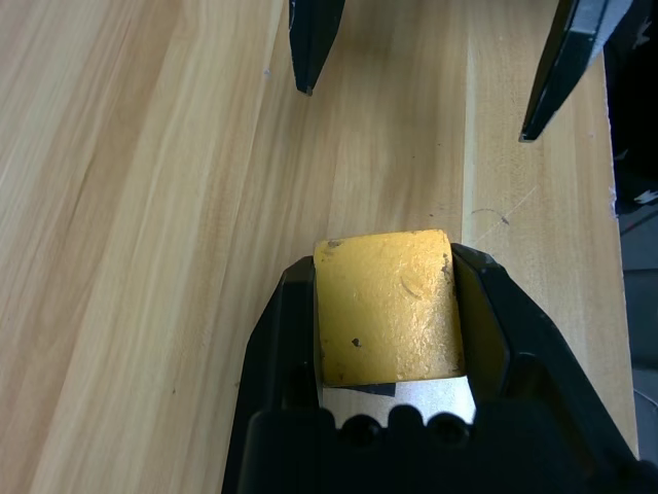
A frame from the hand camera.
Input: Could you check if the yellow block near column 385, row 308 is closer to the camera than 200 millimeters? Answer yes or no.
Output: Yes
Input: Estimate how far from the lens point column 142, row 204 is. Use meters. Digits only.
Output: 0.257
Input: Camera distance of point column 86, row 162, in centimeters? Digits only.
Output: 26.4
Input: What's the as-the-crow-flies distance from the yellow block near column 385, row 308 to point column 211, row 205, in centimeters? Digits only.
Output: 17.1
